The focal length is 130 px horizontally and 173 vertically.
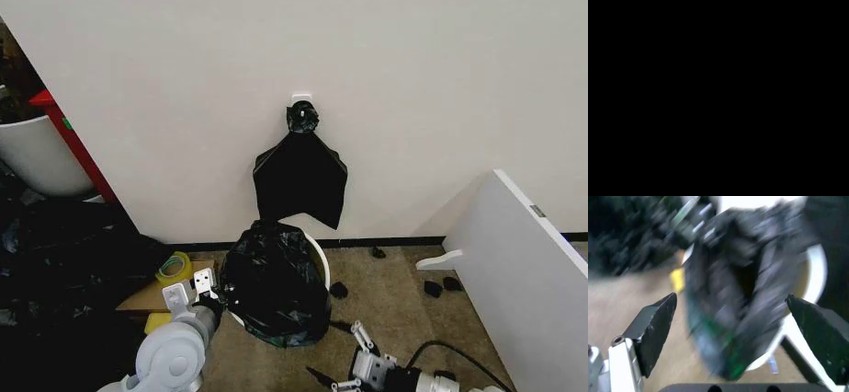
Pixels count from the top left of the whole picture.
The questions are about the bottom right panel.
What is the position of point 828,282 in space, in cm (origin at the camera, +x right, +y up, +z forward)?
(33.2, 2.8, 38.6)

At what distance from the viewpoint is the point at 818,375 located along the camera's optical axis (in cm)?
47.6

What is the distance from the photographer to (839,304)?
37.0 centimetres

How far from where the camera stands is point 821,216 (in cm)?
36.6

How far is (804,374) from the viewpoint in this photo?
0.520m

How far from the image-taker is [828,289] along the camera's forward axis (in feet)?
1.279

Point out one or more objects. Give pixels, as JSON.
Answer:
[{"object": "bag", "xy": [738, 286]}]

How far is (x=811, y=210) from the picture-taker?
0.378 m

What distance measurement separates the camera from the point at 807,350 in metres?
0.507

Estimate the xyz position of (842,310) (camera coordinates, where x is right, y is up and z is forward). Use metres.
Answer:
(0.351, -0.031, 0.364)

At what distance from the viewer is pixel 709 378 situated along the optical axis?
43.7 cm
